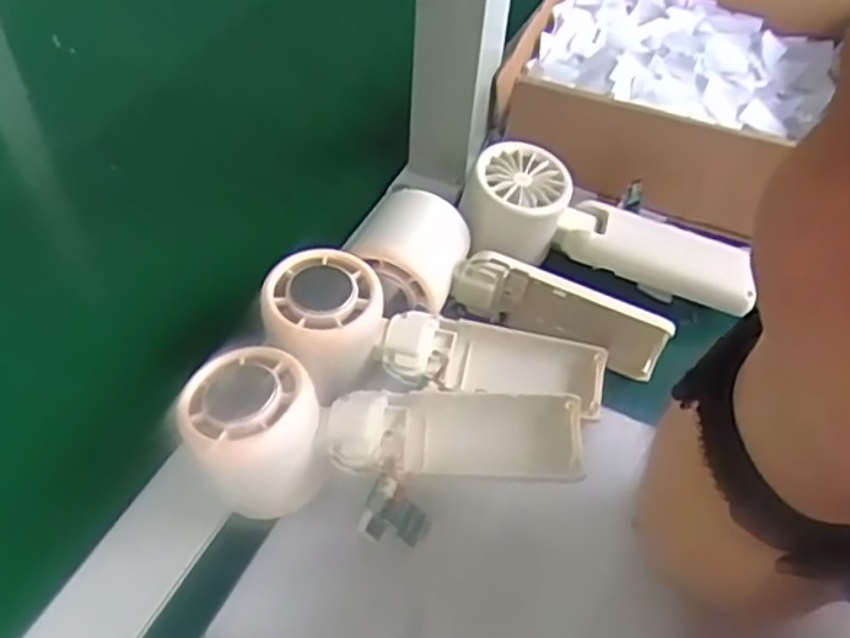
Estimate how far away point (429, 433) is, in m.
0.321
